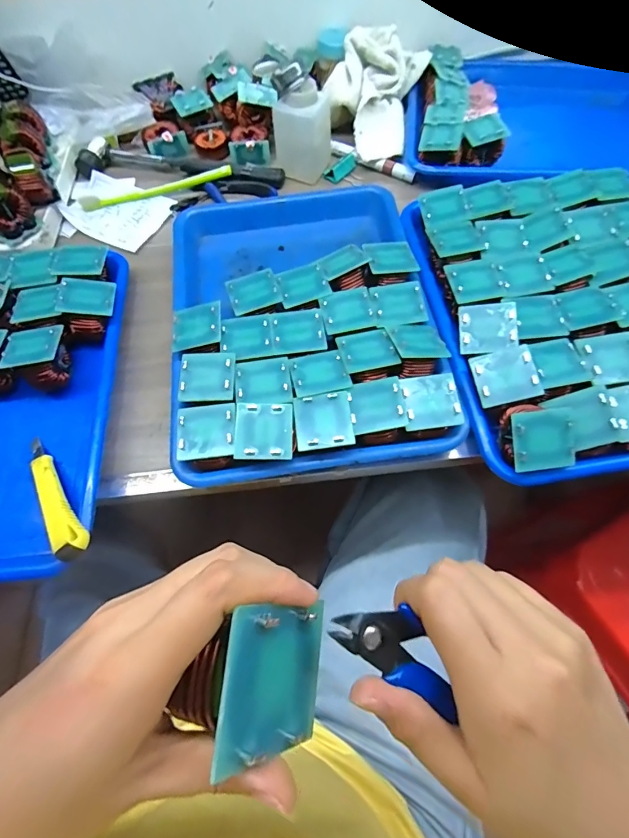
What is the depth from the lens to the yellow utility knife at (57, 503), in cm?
33.0
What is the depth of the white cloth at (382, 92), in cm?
51.1
